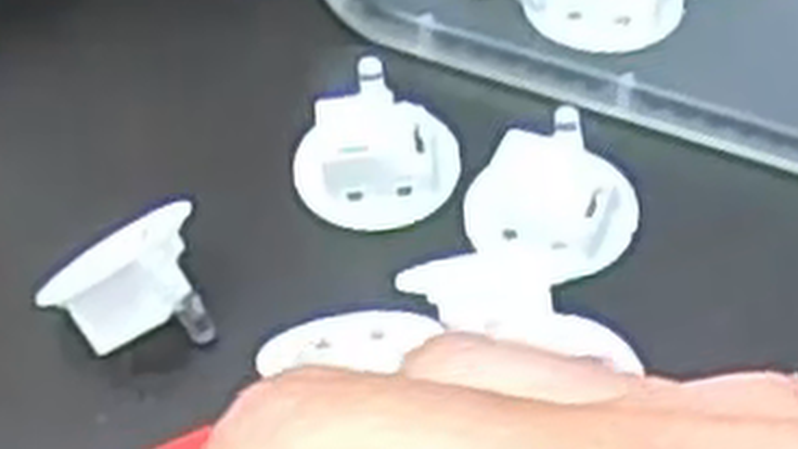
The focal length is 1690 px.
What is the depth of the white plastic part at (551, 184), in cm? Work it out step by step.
Edges: (508, 130), (609, 267)
True size ≈ 3.3 cm
Size in pixels = √((609 − 508)² + (267 − 130)²) = 170 px
Depth = focal length × true size / size in pixels = 1690 × 3.3 / 170 = 32.8 cm
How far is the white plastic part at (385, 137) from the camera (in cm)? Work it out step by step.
Edges: (314, 103), (428, 217)
True size ≈ 3.2 cm
Size in pixels = √((428 − 314)² + (217 − 103)²) = 161 px
Depth = focal length × true size / size in pixels = 1690 × 3.2 / 161 = 33.6 cm
